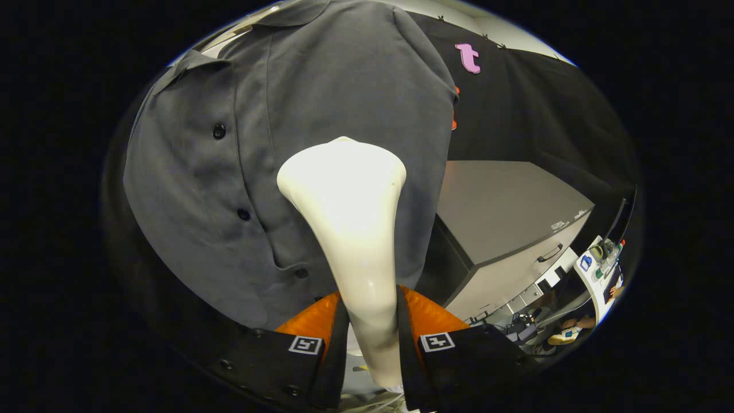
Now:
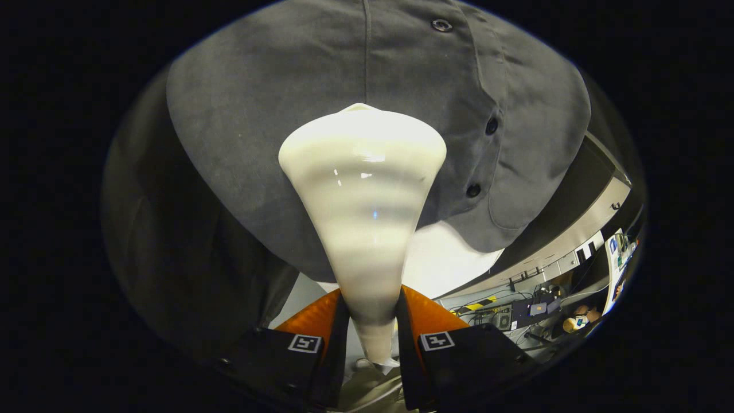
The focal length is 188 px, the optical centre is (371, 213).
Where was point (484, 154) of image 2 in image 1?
[308, 285]
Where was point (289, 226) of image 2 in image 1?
[233, 311]
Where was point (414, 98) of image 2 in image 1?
[252, 269]
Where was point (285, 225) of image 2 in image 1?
[231, 310]
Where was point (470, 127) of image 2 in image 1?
[286, 277]
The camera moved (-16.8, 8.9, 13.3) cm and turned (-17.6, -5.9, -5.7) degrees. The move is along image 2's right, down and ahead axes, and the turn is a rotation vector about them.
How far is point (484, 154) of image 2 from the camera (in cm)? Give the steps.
In image 1: (308, 285)
Lens distortion: too large to triangulate
Depth ≈ 13.3 cm
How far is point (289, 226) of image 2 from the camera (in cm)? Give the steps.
In image 1: (233, 311)
Lens distortion: too large to triangulate
Depth ≈ 18.0 cm
